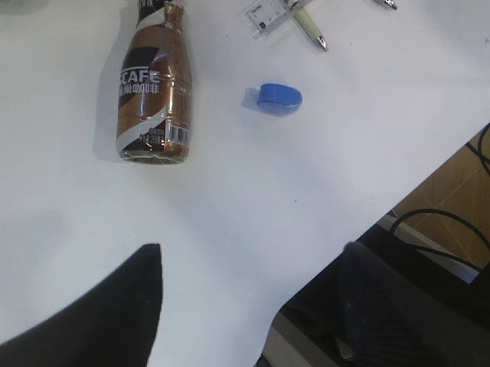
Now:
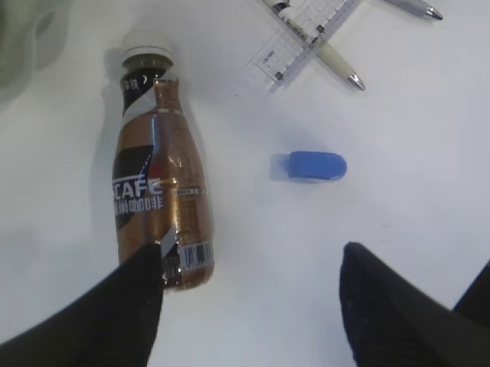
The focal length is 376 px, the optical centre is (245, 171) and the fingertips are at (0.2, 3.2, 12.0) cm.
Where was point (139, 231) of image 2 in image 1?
[137, 106]
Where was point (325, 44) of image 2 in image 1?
[302, 9]
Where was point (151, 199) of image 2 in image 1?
[151, 85]
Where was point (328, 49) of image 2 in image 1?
[303, 13]
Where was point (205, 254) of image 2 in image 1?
[184, 137]
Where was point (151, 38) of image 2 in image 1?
out of view
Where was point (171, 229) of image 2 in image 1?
[162, 110]
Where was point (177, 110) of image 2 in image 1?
[179, 29]
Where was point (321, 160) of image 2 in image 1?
[284, 92]
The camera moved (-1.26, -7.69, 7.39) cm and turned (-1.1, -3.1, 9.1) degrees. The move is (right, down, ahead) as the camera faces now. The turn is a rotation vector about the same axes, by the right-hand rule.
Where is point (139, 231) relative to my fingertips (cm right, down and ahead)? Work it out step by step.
Same point in image 1: (137, 106)
Lens distortion: small
Corrected for the turn = (137, 106) rotated by (1.1, 3.1, -9.1) degrees = (149, 116)
Shift in y = 116 − 231 = -115 px
Pixels from centre = 116 − 171 = -55 px
Depth = (focal length × move down − pixels from centre × move ahead) / shift = (376 × (-7.69) − (-55) × 7.39) / (-115) = (-2891.44 − (-406.45)) / (-115) = -2484.99 / (-115) = 21.6 cm
Right of the camera = (x − centre x) × depth / focal length = (139 − 245) × 21.6 / 376 = -6.1 cm
Down from the camera = (y − centre y) × depth / focal length = (231 − 171) × 21.6 / 376 = 3.4 cm
From the fingertips = (right, down, depth) − fingertips = (-6.1, 3.4, 21.6) − (0.2, 3.2, 12.0) = (-6.3, 0.2, 9.6) cm
Would closing now pinch that exact spot? no
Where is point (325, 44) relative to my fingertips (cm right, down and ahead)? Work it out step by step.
Same point in image 1: (302, 9)
Lens distortion: small
Corrected for the turn = (302, 9) rotated by (1.1, 3.1, -9.1) degrees = (296, -10)
Shift in y = -10 − 44 = -54 px
Pixels from centre = -10 − 171 = -181 px
Depth = (focal length × move down − pixels from centre × move ahead) / shift = (376 × (-7.69) − (-181) × 7.39) / (-54) = (-2891.44 − (-1337.59)) / (-54) = -1553.85 / (-54) = 28.8 cm
Right of the camera = (x − centre x) × depth / focal length = (325 − 245) × 28.8 / 376 = 6.1 cm
Down from the camera = (y − centre y) × depth / focal length = (44 − 171) × 28.8 / 376 = -9.7 cm
From the fingertips = (right, down, depth) − fingertips = (6.1, -9.7, 28.8) − (0.2, 3.2, 12.0) = (5.9, -12.9, 16.8) cm
Would closing now pinch that exact spot? no
